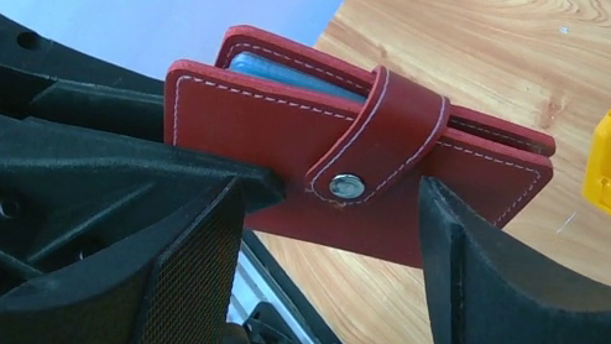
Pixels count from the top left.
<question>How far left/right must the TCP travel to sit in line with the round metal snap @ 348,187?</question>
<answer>0.5 centimetres right, roughly.</answer>
